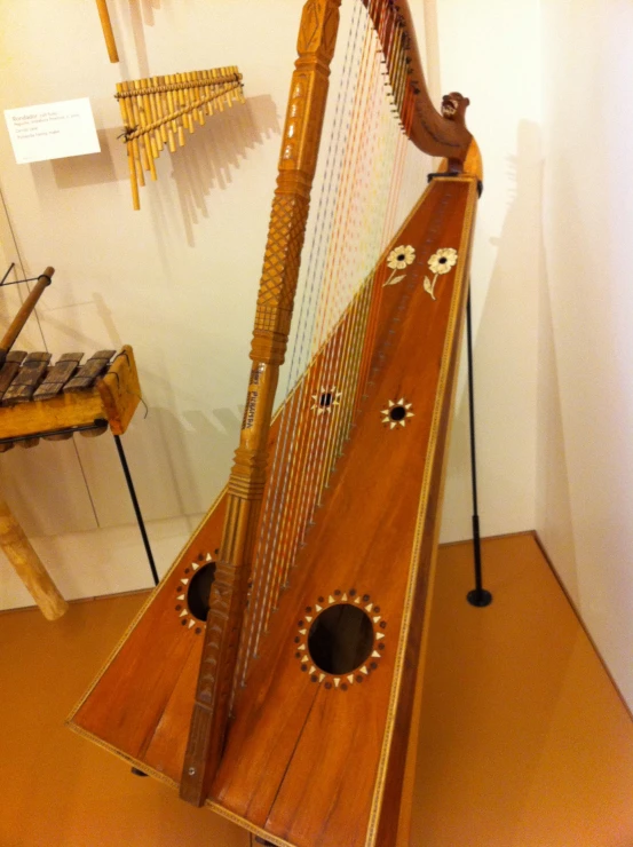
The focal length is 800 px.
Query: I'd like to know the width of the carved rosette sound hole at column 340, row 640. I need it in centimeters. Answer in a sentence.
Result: The width of the carved rosette sound hole at column 340, row 640 is 14.7 centimeters.
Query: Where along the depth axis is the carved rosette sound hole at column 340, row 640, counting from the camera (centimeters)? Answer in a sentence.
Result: Along the camera's viewing axis, the carved rosette sound hole at column 340, row 640 is 129.8 centimeters out.
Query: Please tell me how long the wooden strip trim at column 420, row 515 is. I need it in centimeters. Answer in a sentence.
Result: Lengthwise, the wooden strip trim at column 420, row 515 comes in at around 108.7 centimeters.
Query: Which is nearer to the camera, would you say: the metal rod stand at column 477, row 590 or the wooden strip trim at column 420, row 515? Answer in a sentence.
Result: Comparing how far the metal rod stand at column 477, row 590 and the wooden strip trim at column 420, row 515 are from the camera, the nearer is the wooden strip trim.
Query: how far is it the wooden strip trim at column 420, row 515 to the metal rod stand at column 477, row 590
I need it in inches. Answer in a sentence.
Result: The wooden strip trim at column 420, row 515 and the metal rod stand at column 477, row 590 are 35.4 inches apart.
